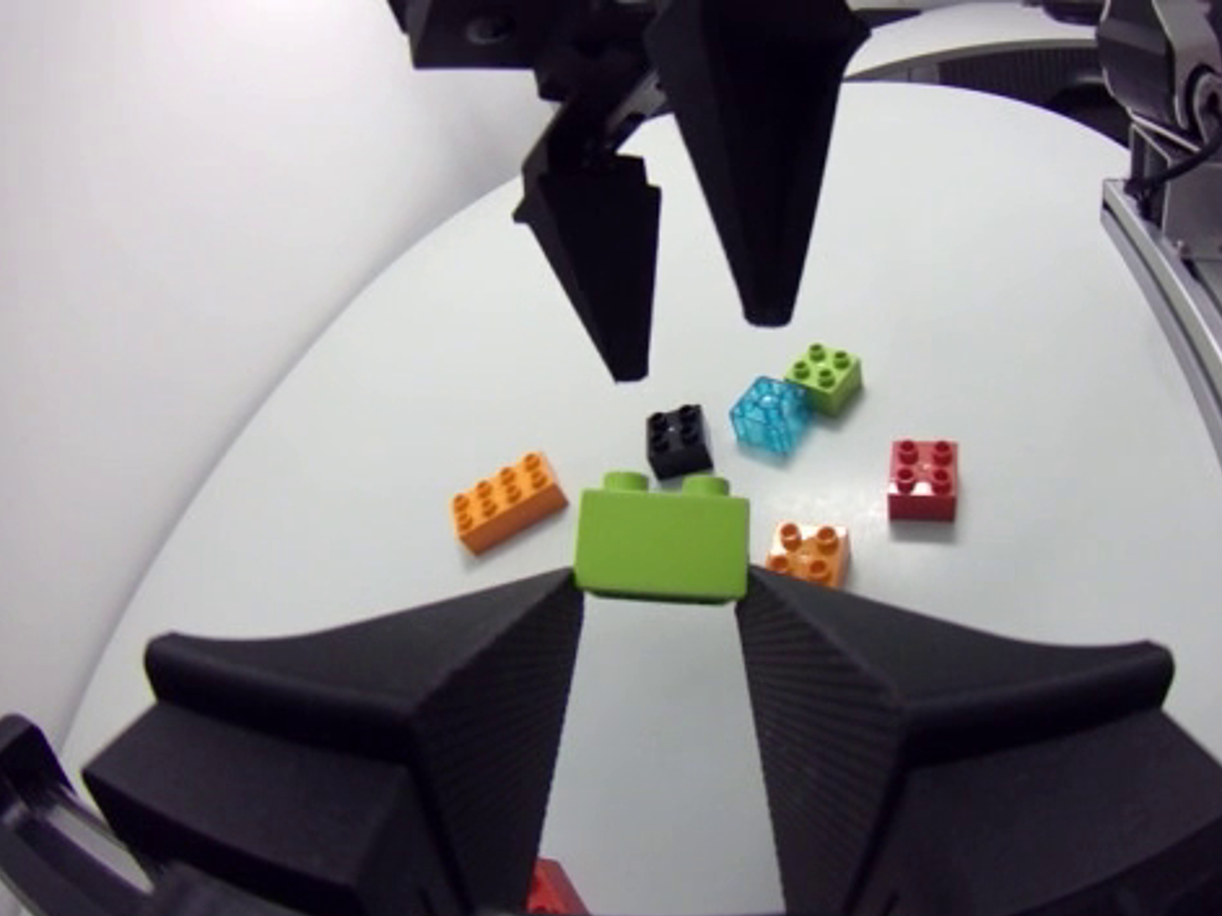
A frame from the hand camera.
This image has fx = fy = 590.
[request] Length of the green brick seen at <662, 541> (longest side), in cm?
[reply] 3.2
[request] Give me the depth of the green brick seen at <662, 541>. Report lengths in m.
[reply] 0.107
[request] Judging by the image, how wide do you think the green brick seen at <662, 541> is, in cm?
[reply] 2.1
